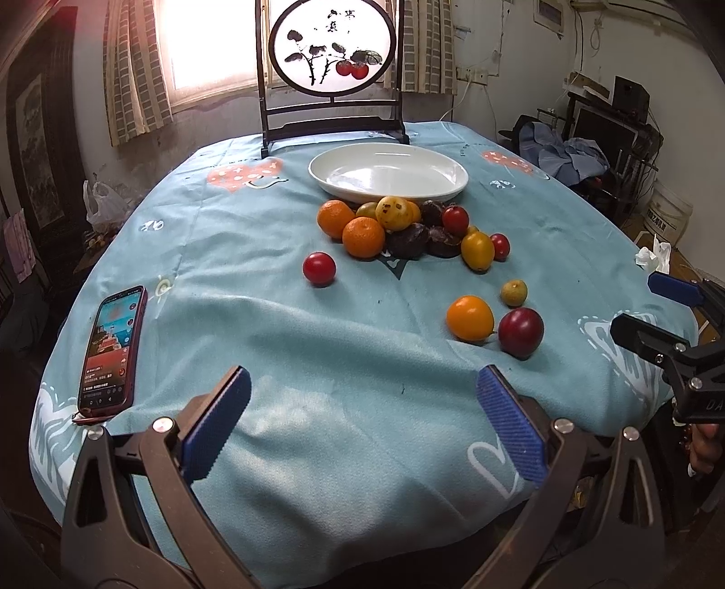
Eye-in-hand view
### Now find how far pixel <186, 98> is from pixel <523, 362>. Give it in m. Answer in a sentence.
It's about 1.533 m.

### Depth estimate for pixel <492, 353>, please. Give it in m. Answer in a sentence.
That's 0.189 m.

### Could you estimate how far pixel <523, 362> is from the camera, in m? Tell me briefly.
Looks like 0.191 m.

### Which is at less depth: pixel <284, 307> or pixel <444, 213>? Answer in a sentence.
It's pixel <284, 307>.

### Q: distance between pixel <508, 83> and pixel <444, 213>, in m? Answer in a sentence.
The distance is about 1.512 m.

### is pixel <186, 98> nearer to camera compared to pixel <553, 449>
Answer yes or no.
no

